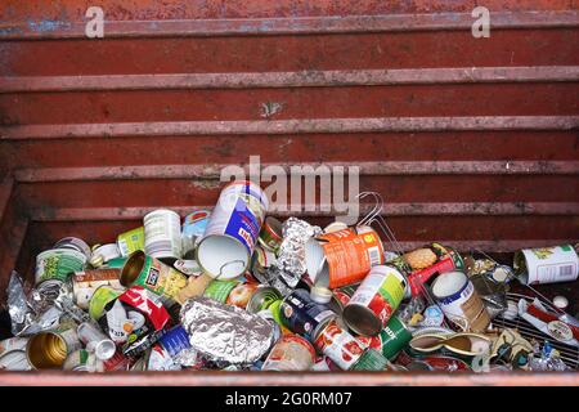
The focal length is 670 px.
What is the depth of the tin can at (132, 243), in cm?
319.1
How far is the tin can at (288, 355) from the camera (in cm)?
250.6
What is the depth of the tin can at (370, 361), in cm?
251.0
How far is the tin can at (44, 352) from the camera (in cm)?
270.5
